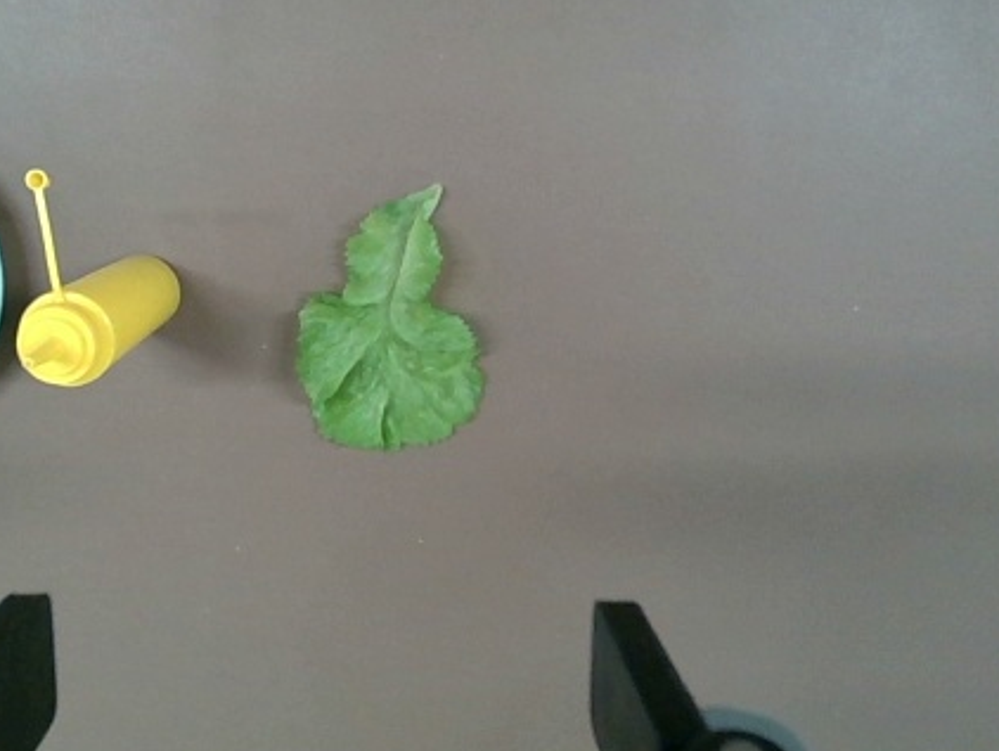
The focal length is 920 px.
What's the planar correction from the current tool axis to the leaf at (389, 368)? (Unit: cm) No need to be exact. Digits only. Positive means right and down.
1, 4
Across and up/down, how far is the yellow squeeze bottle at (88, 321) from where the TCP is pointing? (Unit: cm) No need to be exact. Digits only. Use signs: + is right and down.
-13, -1
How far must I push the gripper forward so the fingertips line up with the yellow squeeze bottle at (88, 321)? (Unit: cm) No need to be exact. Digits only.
28
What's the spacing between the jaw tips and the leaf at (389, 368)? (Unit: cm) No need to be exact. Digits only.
41
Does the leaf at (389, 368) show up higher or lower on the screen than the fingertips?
higher
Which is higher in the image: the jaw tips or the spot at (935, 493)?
the spot at (935, 493)
